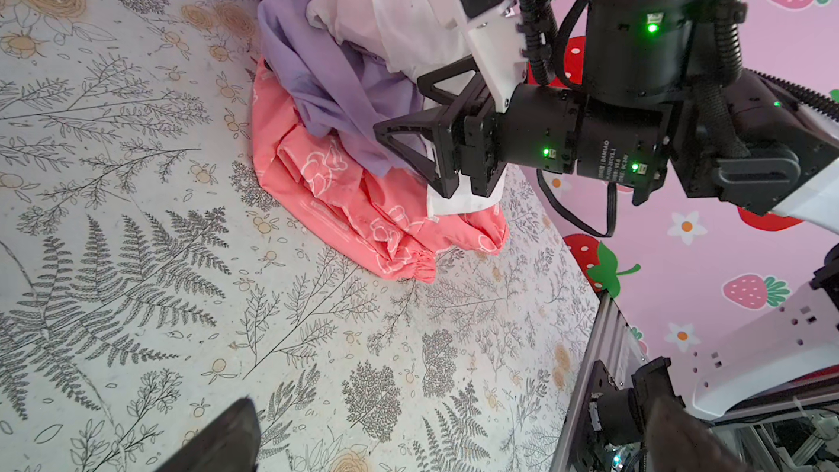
Looking down the gripper's axis, how far ahead of the tips is the lavender cloth at x=344, y=89?
Answer:
About 287 millimetres along the axis.
From the wrist camera view, how far is the coral-pink patterned cloth at x=364, y=212 from the fingertips?
Answer:
Around 302 millimetres, I'd say.
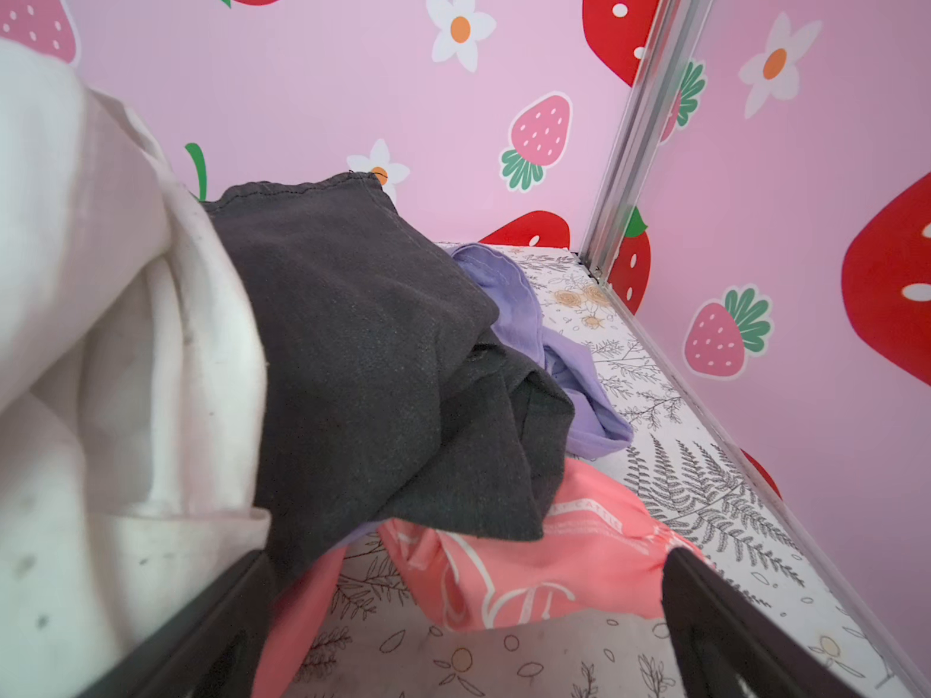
Looking down the gripper's axis, how far ahead of the tips is the fabric at x=417, y=423?
Answer:
About 46 millimetres along the axis.
From the wrist camera view, how far is the large white cloth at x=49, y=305 from the fingertips?
Answer:
Around 92 millimetres, I'd say.
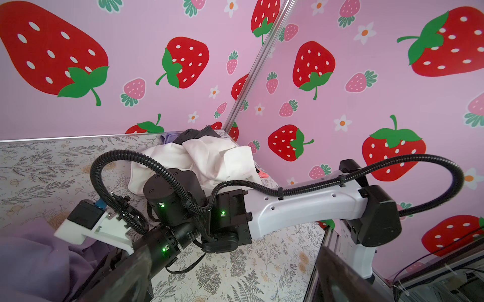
Looking down the gripper's axis, how far ahead of the tips is the cloth at x=219, y=161?
Answer:
About 349 millimetres along the axis.
